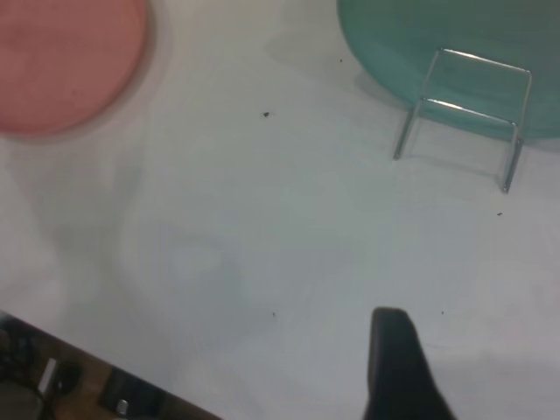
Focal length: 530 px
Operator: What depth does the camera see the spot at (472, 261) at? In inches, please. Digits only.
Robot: 15.7
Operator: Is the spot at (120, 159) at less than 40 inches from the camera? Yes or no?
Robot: Yes.
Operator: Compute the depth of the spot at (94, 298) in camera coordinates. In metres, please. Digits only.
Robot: 0.454
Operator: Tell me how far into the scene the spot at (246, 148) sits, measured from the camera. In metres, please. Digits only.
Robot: 0.465
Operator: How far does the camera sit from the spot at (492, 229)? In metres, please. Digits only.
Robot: 0.403
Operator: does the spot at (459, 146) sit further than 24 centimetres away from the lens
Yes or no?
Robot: Yes.
